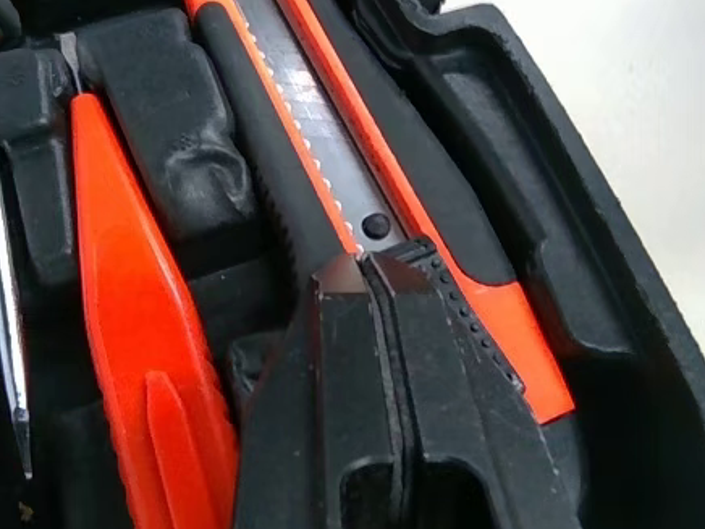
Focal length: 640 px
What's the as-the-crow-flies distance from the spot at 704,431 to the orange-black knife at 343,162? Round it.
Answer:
Around 7 centimeters.
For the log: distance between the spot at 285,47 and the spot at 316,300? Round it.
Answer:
7 centimeters
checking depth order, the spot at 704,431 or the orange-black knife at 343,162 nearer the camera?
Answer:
The spot at 704,431 is nearer the lens.
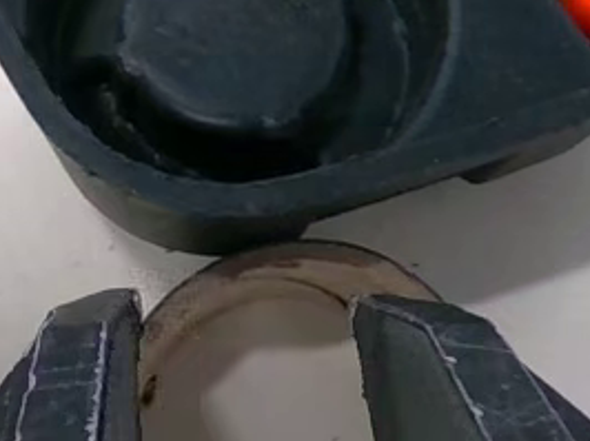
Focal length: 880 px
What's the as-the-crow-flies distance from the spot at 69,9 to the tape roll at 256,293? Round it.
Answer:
Around 5 centimeters.
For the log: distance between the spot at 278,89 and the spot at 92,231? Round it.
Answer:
3 centimeters
